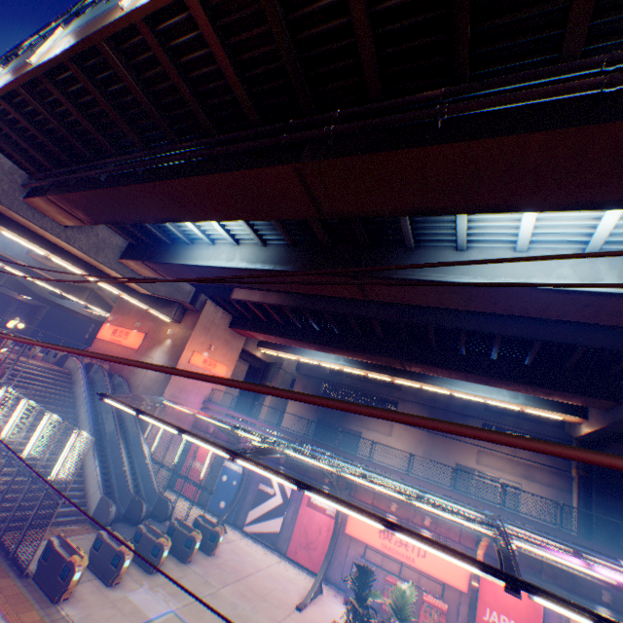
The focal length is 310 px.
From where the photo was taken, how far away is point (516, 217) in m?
9.38

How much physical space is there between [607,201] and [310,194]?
21.8 ft

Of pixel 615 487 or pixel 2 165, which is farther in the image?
pixel 615 487

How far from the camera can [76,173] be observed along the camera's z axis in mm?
13898

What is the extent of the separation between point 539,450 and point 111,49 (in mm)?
12354

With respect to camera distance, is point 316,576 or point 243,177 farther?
point 316,576

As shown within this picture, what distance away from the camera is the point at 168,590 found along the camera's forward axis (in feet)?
42.9

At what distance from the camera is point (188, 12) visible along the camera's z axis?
7.25 metres

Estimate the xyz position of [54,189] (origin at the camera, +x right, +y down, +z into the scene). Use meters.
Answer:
(-12.15, -5.76, 14.70)

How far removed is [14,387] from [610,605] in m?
31.0

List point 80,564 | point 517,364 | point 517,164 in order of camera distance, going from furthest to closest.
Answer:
point 517,364 → point 80,564 → point 517,164

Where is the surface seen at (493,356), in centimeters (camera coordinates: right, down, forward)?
(1106, 276, 1898)

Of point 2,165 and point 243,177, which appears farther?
point 2,165

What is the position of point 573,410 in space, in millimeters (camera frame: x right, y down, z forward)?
(17568, 6616, 20859)

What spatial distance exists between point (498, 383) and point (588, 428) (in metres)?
6.91

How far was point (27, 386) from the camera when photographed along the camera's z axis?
18.8 meters

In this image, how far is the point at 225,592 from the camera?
1421 cm

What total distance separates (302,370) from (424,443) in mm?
19808

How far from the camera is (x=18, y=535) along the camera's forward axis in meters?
13.3

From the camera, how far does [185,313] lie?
1061 inches

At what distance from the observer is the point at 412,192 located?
764 centimetres

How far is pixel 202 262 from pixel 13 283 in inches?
1801

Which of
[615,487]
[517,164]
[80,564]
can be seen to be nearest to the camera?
[517,164]
